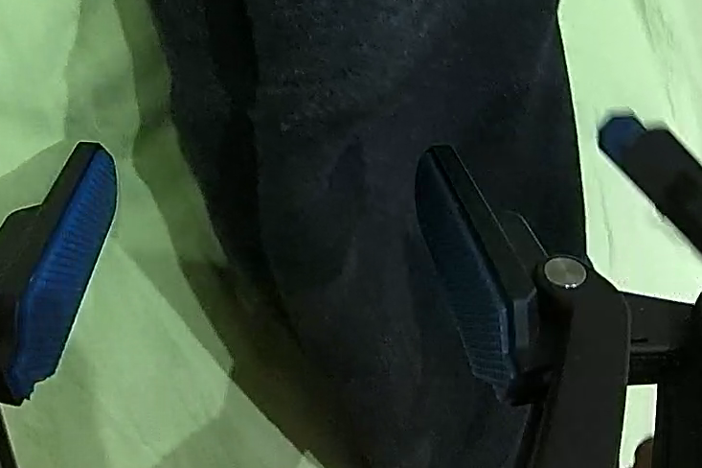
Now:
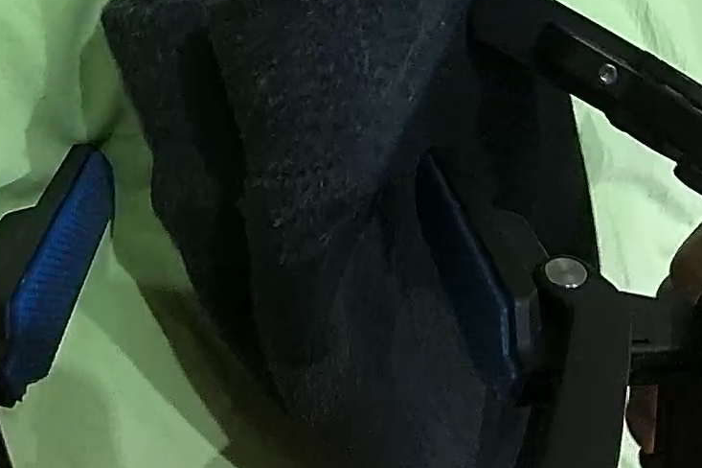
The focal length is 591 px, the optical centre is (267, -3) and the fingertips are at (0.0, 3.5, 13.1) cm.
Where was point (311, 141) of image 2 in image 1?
[321, 55]
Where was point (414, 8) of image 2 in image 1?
out of view
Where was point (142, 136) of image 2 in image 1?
[162, 54]
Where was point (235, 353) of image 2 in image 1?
[244, 273]
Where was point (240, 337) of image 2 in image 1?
[249, 255]
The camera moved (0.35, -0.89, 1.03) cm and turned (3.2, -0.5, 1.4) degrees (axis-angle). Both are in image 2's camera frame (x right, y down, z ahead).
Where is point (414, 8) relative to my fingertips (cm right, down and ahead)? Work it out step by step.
In image 1: out of view, so can't triangulate
Depth ≈ 11.3 cm
Right of the camera = (x - centre x) × depth / focal length = (414 - 267) × 11.3 / 591 = 2.8 cm
Down from the camera = (y - centre y) × depth / focal length = (8 - (-3)) × 11.3 / 591 = 0.2 cm
Offset = (right, down, depth) - fingertips = (2.8, 0.2, 11.3) - (0.0, 3.5, 13.1) = (2.8, -3.3, -1.8) cm
Would the fingertips close on that exact spot? no
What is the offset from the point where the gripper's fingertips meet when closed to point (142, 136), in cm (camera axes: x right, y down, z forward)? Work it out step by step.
In image 1: (162, 54)
Lens distortion: too large to triangulate
Depth ≈ 11.8 cm
Right of the camera ≈ -2.6 cm
Down from the camera ≈ 2.9 cm
Offset = (right, down, depth) - fingertips = (-2.6, 2.9, 11.8) - (0.0, 3.5, 13.1) = (-2.6, -0.6, -1.3) cm
Would the fingertips close on that exact spot? maybe
